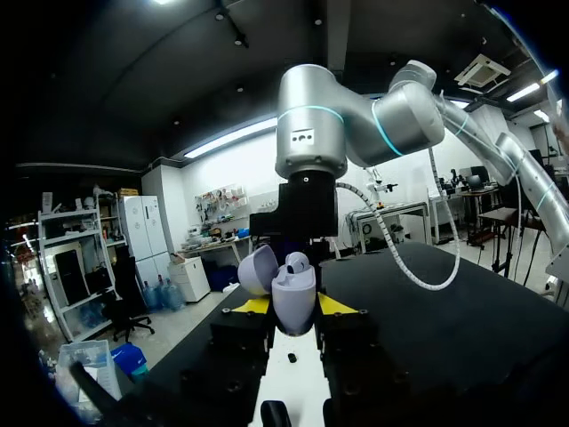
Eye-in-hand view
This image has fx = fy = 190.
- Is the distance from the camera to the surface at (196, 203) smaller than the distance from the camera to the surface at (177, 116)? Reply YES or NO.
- NO
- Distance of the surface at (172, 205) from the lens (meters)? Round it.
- 3.1 m
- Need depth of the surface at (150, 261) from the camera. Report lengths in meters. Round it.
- 2.4 m
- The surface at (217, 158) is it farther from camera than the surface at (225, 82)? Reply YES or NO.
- YES
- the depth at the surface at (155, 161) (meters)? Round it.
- 2.8 m
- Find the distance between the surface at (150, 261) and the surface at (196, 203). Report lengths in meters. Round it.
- 1.5 m
